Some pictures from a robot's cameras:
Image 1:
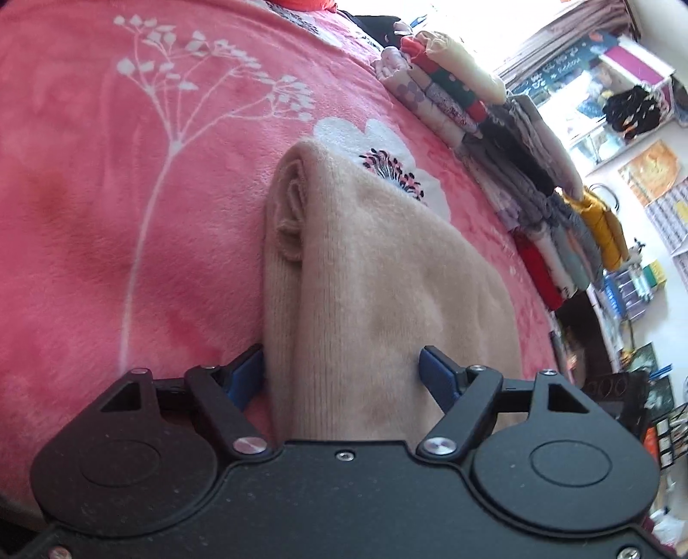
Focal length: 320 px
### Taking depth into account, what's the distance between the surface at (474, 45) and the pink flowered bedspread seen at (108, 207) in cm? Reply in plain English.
That's roughly 357.2 cm.

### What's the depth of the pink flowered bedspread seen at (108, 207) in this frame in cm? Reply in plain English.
Maybe 10.4 cm.

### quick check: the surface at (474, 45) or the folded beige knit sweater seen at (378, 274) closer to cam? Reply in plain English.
The folded beige knit sweater seen at (378, 274), it seems.

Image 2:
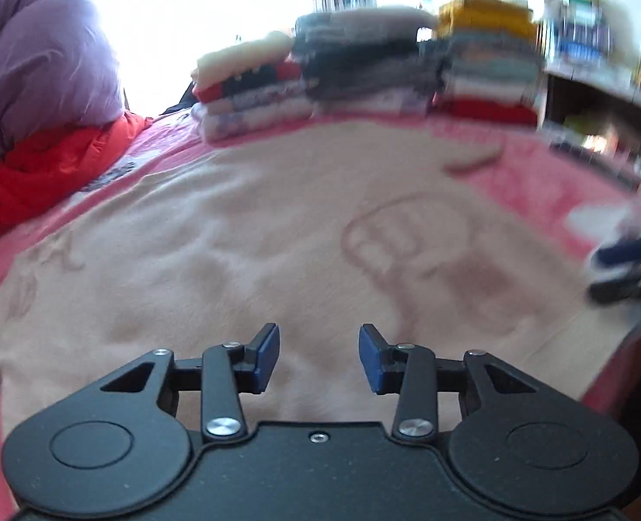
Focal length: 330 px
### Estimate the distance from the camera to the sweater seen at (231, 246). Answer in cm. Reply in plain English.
The camera is 25.3 cm from the sweater seen at (231, 246).

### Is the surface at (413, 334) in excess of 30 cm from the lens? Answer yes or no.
No

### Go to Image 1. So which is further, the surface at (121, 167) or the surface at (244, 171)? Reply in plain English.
the surface at (244, 171)

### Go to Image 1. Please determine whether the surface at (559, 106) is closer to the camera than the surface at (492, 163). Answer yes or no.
No

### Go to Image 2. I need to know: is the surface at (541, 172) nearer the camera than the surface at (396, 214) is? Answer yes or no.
No

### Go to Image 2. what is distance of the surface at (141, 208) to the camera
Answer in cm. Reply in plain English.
That's 31.8 cm.

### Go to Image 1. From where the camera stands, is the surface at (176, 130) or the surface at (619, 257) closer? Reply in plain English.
The surface at (176, 130) is nearer the lens.

